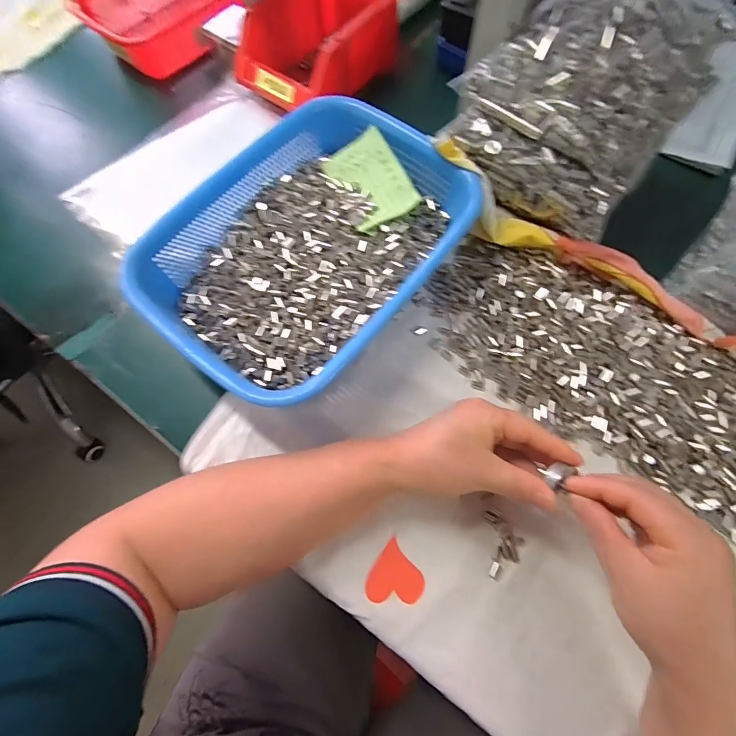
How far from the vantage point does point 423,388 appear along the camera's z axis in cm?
34.3

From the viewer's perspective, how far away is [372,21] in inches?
16.00

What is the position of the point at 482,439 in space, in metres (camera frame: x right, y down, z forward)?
(0.078, 0.049, 0.255)

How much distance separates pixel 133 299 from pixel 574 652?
42.0 centimetres

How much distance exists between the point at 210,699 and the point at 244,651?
4.7 centimetres

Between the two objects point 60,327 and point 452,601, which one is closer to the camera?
point 452,601

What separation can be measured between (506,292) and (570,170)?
0.352 ft

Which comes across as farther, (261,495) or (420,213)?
(420,213)

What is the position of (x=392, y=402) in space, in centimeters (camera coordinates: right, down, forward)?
(2.3, 3.1, 34.1)

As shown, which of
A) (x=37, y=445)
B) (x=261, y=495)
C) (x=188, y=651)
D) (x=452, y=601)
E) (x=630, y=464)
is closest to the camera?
(x=261, y=495)

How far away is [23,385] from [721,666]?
147.5cm

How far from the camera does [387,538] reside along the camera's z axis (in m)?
0.297

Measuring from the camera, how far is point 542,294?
13.60 inches

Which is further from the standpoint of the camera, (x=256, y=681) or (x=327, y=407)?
(x=256, y=681)

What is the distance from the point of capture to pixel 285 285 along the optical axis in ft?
1.132

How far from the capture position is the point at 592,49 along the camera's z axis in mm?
291

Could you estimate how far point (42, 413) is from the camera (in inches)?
45.09

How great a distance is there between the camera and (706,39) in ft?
0.993

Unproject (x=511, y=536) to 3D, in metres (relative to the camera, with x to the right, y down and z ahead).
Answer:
(0.115, 0.135, 0.299)

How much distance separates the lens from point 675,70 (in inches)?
11.54

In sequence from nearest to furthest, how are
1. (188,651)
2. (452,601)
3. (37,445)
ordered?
1. (452,601)
2. (188,651)
3. (37,445)

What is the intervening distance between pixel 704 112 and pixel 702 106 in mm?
12

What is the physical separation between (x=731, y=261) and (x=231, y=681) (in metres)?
0.592
